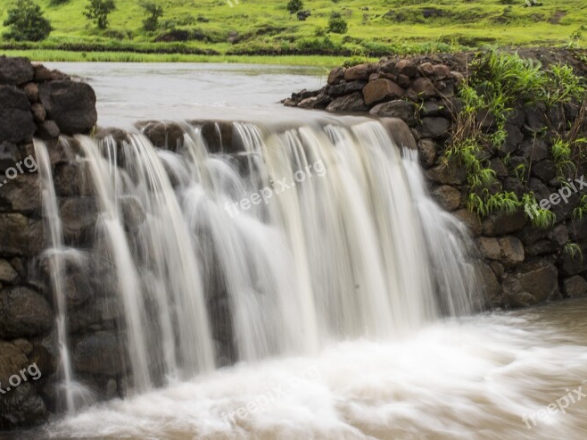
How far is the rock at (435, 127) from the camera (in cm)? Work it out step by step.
Edge pixels: (416, 127), (450, 127)
Actual size ≈ 42.1 cm
Apparent size = 450 - 416 = 34 px
Focal length ≈ 710 px
Depth = focal length × actual size / apparent size = 710 × 42.1 / 34 = 879.1 cm
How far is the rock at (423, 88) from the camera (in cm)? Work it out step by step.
Edge pixels: (407, 91), (437, 91)
Actual size ≈ 37.9 cm
Apparent size = 437 - 407 = 30 px
Depth = focal length × actual size / apparent size = 710 × 37.9 / 30 = 897.0 cm
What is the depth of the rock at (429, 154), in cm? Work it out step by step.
Edge pixels: (427, 138), (427, 166)
Actual size ≈ 34.1 cm
Apparent size = 166 - 138 = 28 px
Depth = focal length × actual size / apparent size = 710 × 34.1 / 28 = 864.7 cm
